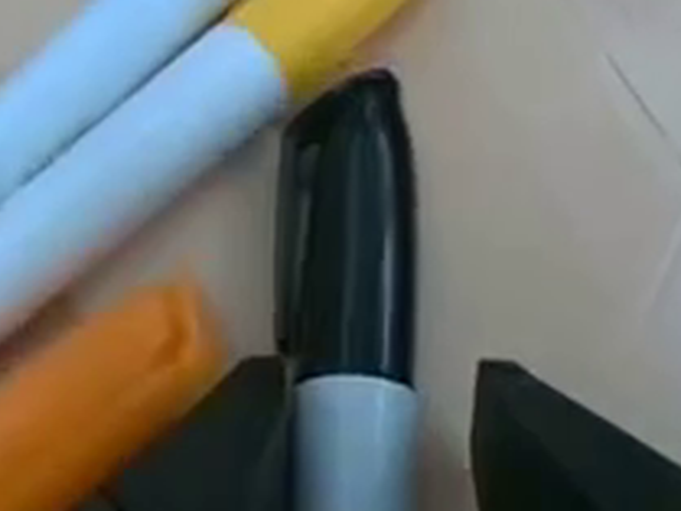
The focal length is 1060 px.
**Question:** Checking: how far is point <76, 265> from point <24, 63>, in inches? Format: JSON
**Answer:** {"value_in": 1.1}

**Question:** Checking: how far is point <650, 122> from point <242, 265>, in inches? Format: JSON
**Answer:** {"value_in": 2.2}

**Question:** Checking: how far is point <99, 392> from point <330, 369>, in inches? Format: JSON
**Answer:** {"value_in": 0.8}

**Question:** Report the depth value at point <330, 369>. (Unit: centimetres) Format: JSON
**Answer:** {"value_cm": 9.9}

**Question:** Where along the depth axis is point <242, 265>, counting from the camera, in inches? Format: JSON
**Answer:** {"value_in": 4.5}

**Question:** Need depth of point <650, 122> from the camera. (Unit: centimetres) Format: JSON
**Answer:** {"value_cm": 13.4}

